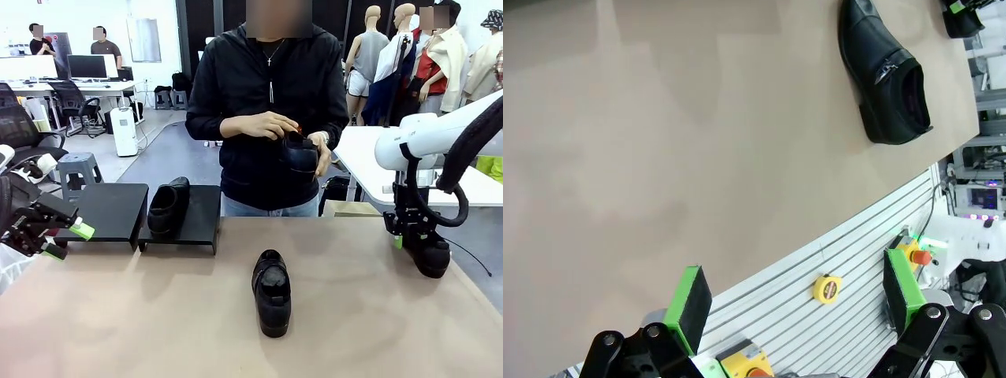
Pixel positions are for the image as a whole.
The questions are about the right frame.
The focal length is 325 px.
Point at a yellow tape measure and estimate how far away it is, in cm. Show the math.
Position in the image: (827, 289)
Edges: (823, 304), (828, 274)
Size in the image = sqrt((828 - 823)^2 + (304 - 274)^2) = 30 px
Actual size: about 6.3 cm
Distance = focal length * actual size / size in the image = 325 * 6.3 / 30 = 68.2 cm
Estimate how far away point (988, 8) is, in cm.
305.2
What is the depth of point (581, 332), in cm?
26.2
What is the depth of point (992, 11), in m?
3.034
